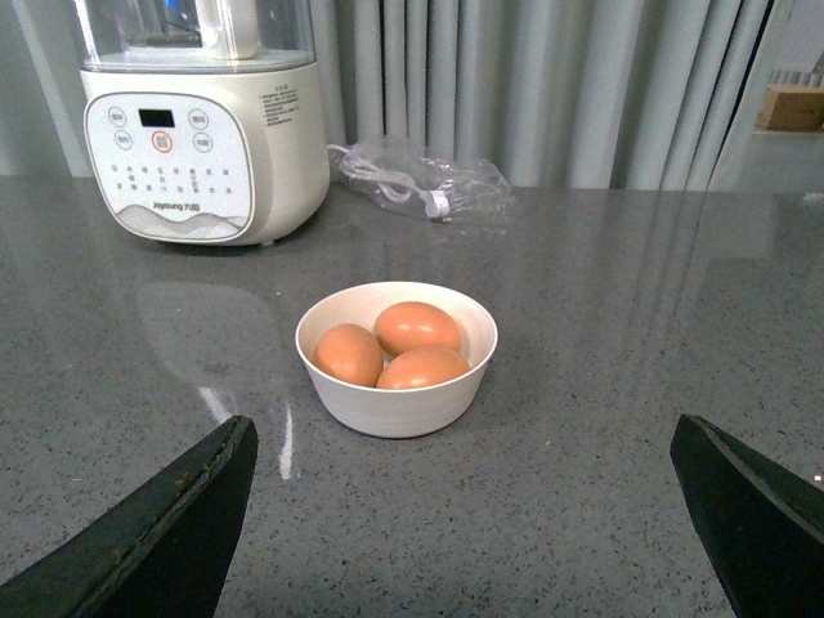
**Question:** How far to the left or right of where the gripper is pointing is the egg @ (x=348, y=354)? Round it.
**Answer:** 2 inches left, roughly.

**Question:** Robot, how far forward along the tool axis is the white bowl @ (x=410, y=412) from your fingertips? Round it.
**Answer:** Roughly 5 inches ahead of the tips.

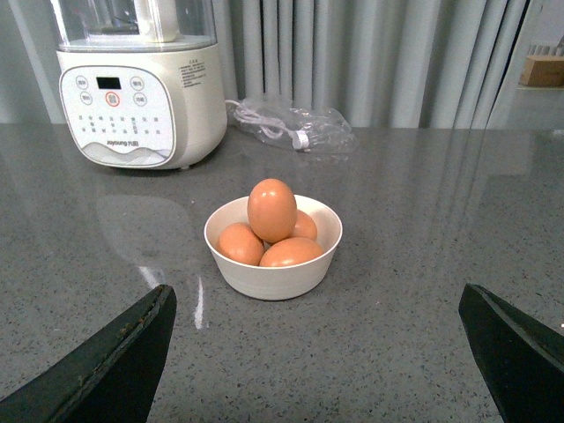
**Question:** Robot, how far forward along the tool axis is the egg @ (x=270, y=206) from your fingertips? Round it.
**Answer:** Roughly 7 inches ahead of the tips.

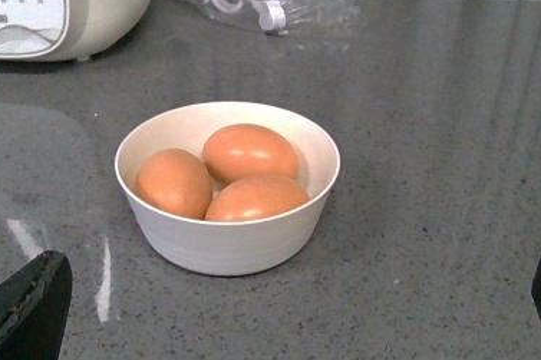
**Question:** Robot, how far forward along the tool axis is the egg @ (x=254, y=197) from your fingertips? Round it.
**Answer:** Roughly 6 inches ahead of the tips.

